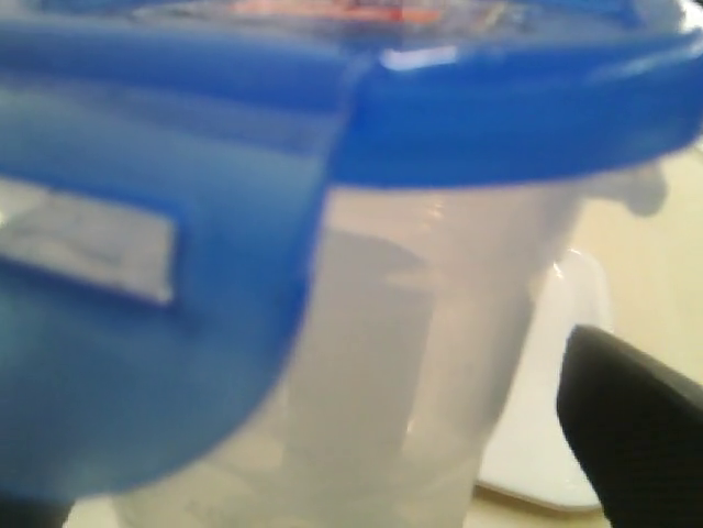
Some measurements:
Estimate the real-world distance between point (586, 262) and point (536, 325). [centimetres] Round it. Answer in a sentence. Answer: The real-world distance between point (586, 262) and point (536, 325) is approximately 8 centimetres.
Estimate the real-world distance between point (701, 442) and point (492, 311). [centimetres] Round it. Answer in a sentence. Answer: The real-world distance between point (701, 442) and point (492, 311) is approximately 22 centimetres.
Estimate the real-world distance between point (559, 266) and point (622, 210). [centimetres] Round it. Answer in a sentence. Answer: The real-world distance between point (559, 266) and point (622, 210) is approximately 11 centimetres.
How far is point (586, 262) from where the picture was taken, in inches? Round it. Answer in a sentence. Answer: In this image, the depth of point (586, 262) is roughly 13 inches.
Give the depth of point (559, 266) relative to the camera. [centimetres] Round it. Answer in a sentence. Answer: Point (559, 266) lies at roughly 33 centimetres from the camera.
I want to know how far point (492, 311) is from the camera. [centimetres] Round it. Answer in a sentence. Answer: Point (492, 311) is at a depth of 29 centimetres.
